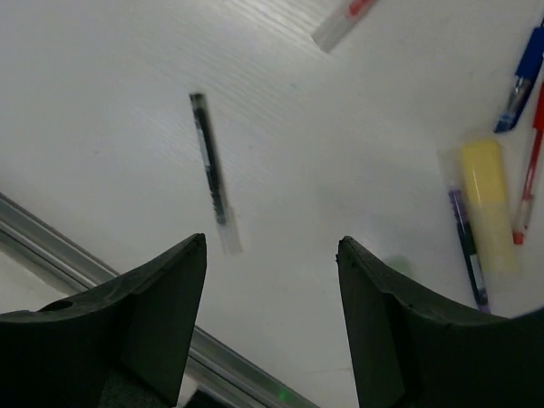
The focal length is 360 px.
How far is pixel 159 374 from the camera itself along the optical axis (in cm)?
9.8

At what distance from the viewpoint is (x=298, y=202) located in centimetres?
29.2

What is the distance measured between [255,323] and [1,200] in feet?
0.983

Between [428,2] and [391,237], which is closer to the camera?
[428,2]

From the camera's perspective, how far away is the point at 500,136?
234mm

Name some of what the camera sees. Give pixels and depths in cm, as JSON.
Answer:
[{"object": "red pen", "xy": [536, 152], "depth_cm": 23.0}, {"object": "metal rail", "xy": [42, 245], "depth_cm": 39.3}, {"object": "red-and-white pen", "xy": [351, 14], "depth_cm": 23.3}, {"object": "blue pen", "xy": [528, 69], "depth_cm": 21.2}, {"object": "black pen", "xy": [209, 168], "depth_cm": 29.6}, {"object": "yellow highlighter", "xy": [488, 204], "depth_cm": 23.7}]

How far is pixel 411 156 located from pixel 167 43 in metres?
0.205

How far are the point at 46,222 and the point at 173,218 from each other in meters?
0.153

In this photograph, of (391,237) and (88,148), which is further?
(88,148)

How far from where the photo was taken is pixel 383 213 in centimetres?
27.5

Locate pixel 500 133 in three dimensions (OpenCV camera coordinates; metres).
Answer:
(0.155, -0.048, 0.233)

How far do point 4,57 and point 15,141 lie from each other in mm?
77

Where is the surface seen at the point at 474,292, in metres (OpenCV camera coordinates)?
(0.158, 0.069, 0.272)

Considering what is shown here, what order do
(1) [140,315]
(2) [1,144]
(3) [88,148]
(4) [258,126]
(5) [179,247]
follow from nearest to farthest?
(1) [140,315], (5) [179,247], (4) [258,126], (3) [88,148], (2) [1,144]

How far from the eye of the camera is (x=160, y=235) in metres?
0.343

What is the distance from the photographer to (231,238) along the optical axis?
322mm

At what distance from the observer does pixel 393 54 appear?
23.5 centimetres

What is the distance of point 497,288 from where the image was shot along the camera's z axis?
0.884 ft
